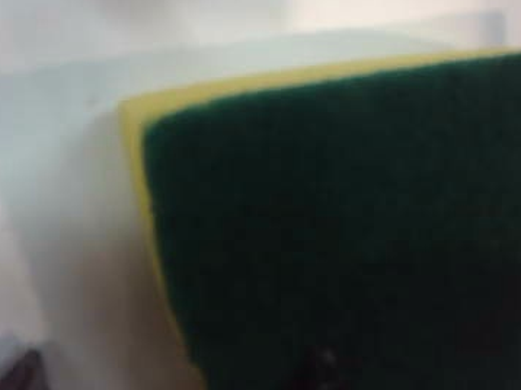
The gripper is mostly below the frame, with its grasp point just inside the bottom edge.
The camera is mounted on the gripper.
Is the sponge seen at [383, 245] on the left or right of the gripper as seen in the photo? Relative to the gripper, the sponge seen at [383, 245] is on the right.
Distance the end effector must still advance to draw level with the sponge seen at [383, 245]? The fingertips would draw level with the sponge seen at [383, 245] after a forward move of 10 millimeters.
